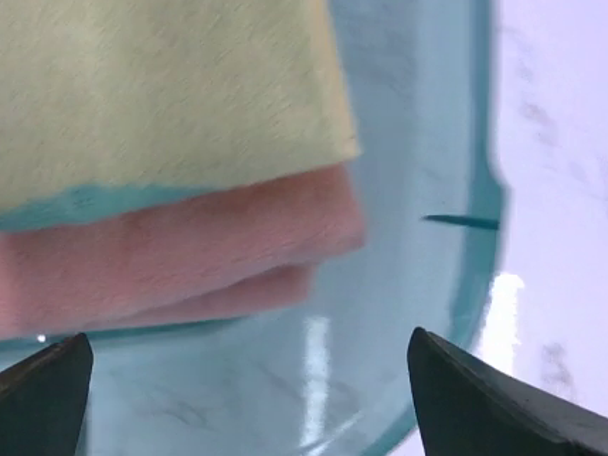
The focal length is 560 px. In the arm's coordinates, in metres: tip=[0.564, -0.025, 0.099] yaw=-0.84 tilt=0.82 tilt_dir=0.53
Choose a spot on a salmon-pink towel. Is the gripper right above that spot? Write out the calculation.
Salmon-pink towel: at (234, 252)
Spot straight below the gripper: (209, 308)
Error right in the image ≈ -0.001 m
Error up in the image ≈ 0.025 m
Image right, in the arm's axes = (cos(yaw), sin(yaw)) = (cos(-0.84), sin(-0.84)) = (0.667, -0.745)
Image up, in the arm's axes = (-sin(yaw), cos(yaw)) = (0.745, 0.667)
Move = error right · image right + error up · image up = -0.001 · (0.667, -0.745) + 0.025 · (0.745, 0.667) = (0.018, 0.017) m
Target = tip + move = (0.564, -0.025) + (0.018, 0.017) = (0.582, -0.008) m
Distance to move = √(0.018² + 0.017²) = 0.025 m
Lined up (within 0.02 m)? 0.025 ≥ 0.02, so no
